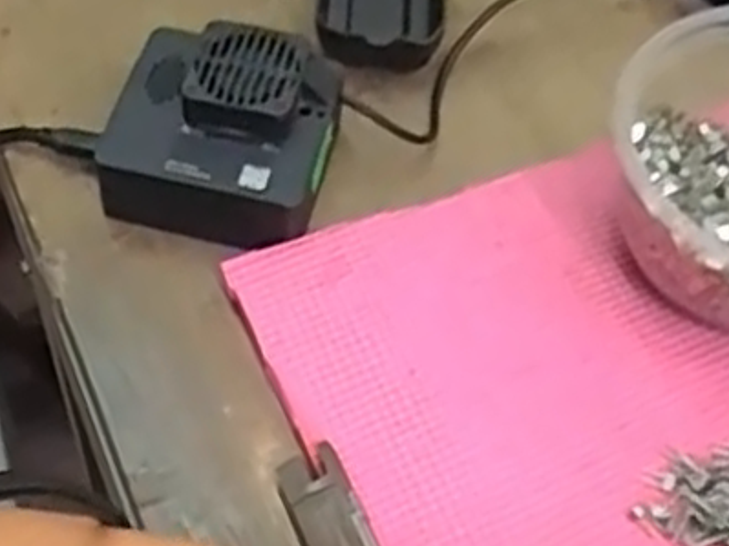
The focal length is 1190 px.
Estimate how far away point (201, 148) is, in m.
0.416
